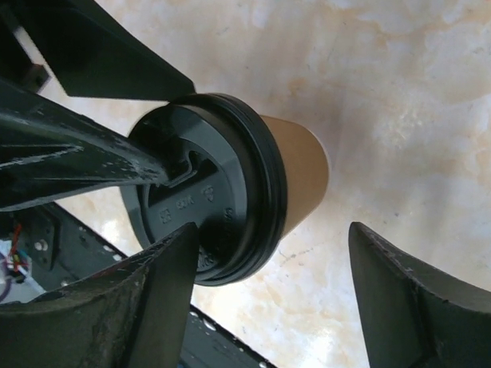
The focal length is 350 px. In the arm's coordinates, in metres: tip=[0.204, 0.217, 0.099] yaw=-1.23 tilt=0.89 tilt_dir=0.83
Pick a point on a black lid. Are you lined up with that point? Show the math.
Black lid: pixel (207, 132)
Spot straight below the gripper: (274, 228)
Error right in the picture ≈ -0.020 m
Error up in the picture ≈ 0.040 m
Picture right, in the arm's axes = (cos(yaw), sin(yaw)) = (cos(-1.23), sin(-1.23)) = (0.334, -0.942)
Picture up, in the arm's axes = (-sin(yaw), cos(yaw)) = (0.942, 0.334)
Move = error right × picture right + error up × picture up = -0.020 × (0.334, -0.942) + 0.040 × (0.942, 0.334) = (0.031, 0.032) m
New position = tip + move = (0.204, 0.217) + (0.031, 0.032) = (0.235, 0.249) m
Distance to move = √(0.031² + 0.032²) = 0.045 m
Lined up (within 0.02 m)? 0.045 ≥ 0.02, so no
